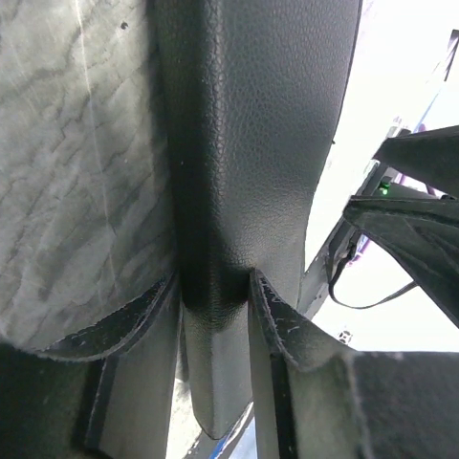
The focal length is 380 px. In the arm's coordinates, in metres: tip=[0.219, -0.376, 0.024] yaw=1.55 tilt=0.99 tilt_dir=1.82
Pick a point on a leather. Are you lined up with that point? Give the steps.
Leather: pixel (256, 69)
Going straight down, the gripper lands at: (216, 276)
Offset right in the picture ~ 0.012 m
Offset up in the picture ~ 0.076 m
Picture right, in the arm's axes = (cos(yaw), sin(yaw)) = (cos(1.55), sin(1.55)) = (0.021, 1.000)
Picture up, in the arm's axes = (-sin(yaw), cos(yaw)) = (-1.000, 0.021)
Move = offset right * picture right + offset up * picture up = 0.012 * (0.021, 1.000) + 0.076 * (-1.000, 0.021) = (-0.076, 0.014) m
Goal = tip + move = (0.219, -0.376) + (-0.076, 0.014) = (0.143, -0.362) m
Length of the move = sqrt((-0.076)**2 + 0.014**2) = 0.077 m
Lined up (within 0.02 m)? 0.077 >= 0.02, so no
